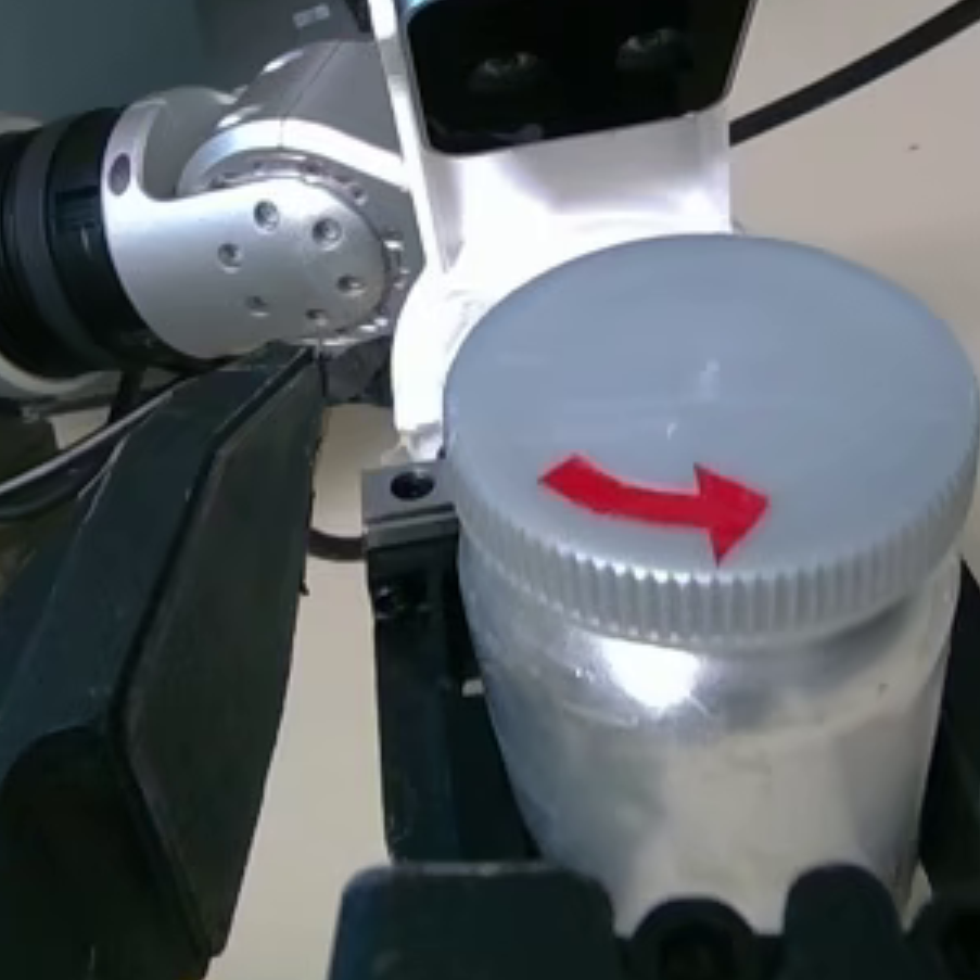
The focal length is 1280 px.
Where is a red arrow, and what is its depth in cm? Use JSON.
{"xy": [721, 506], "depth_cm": 10.7}
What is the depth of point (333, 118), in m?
0.249
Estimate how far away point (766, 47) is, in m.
0.658
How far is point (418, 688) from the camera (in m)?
0.151
